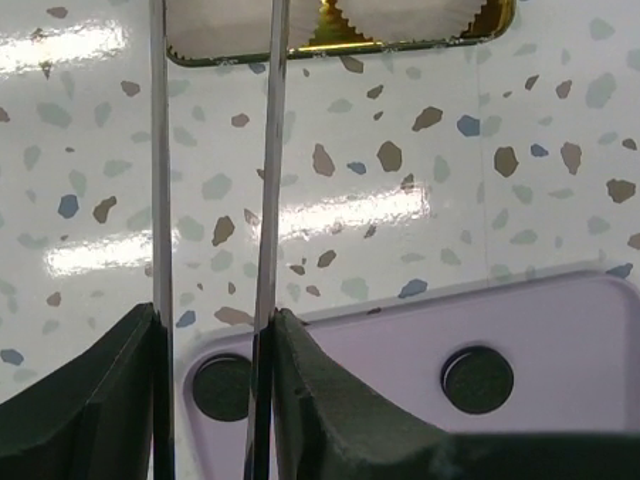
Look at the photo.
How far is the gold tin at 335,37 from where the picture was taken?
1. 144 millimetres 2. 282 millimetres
2
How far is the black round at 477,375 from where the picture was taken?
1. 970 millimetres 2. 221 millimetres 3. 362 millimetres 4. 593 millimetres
3
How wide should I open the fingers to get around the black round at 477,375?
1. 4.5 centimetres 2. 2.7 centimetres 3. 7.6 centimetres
1
